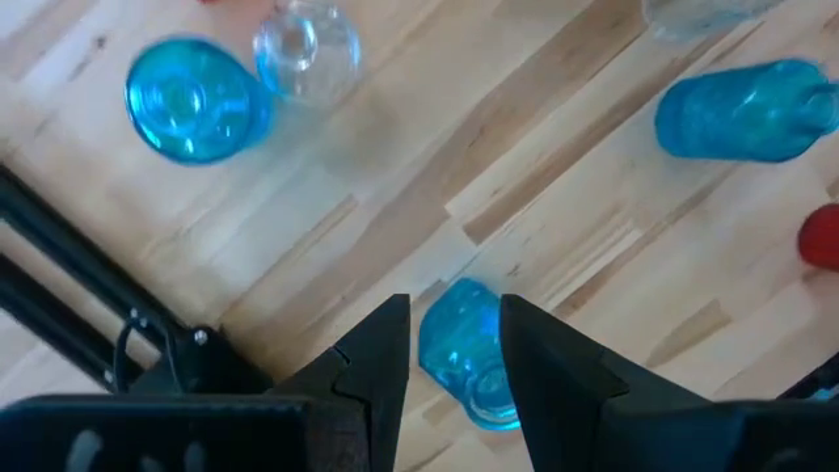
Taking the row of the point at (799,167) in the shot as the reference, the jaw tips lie below it.
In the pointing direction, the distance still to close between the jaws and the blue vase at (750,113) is 17.0 cm.
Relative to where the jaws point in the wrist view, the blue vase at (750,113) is 4.0 cm up.
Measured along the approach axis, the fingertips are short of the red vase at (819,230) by 24.3 cm.
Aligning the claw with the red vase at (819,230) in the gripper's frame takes 32.6 cm right and 5.9 cm down.
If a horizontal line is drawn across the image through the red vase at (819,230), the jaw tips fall below it.
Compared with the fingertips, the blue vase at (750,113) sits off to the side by 18.9 cm right.
